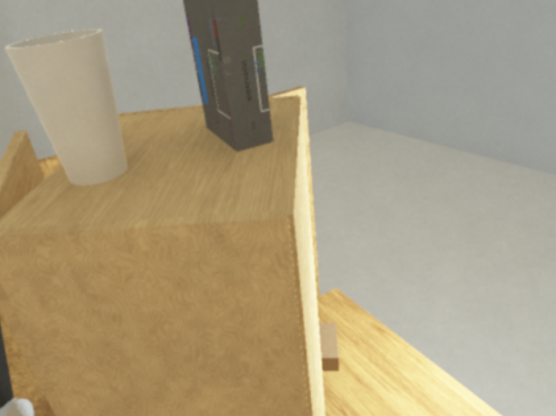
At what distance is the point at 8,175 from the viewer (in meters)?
0.43

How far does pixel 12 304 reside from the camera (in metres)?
0.34

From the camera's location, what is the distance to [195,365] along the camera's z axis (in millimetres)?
363

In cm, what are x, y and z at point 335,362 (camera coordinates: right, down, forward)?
(11.7, 31.7, 94.7)

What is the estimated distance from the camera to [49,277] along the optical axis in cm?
32.9

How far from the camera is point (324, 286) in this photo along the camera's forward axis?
2500 millimetres

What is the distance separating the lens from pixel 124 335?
0.35 meters

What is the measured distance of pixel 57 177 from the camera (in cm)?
40.4

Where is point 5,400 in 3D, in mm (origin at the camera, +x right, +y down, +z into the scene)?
(-445, 315, 726)

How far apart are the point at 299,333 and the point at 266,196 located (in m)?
0.10

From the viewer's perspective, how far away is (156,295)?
33.1 cm

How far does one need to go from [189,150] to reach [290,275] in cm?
17.1
